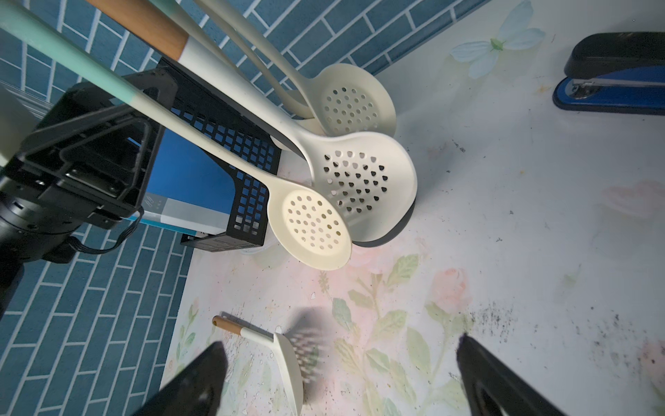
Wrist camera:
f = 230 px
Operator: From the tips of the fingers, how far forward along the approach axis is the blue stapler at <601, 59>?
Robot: approx. 18.8 cm
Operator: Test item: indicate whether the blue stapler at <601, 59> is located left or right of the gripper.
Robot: right
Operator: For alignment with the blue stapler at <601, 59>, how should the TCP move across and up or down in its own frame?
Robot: right: 23.9 cm and up: 11.2 cm
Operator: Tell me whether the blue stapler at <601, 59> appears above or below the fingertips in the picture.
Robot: above
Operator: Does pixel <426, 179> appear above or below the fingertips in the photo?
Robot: above
